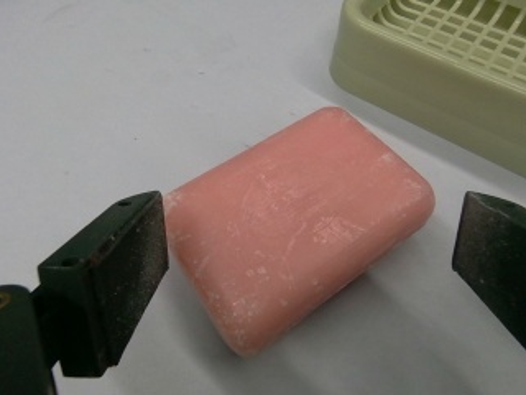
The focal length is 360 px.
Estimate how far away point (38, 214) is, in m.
0.140
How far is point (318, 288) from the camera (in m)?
0.097
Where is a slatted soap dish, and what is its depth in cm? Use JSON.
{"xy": [482, 88], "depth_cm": 13.1}
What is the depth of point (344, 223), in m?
0.103
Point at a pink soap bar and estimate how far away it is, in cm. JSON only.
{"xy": [285, 221], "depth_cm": 10.3}
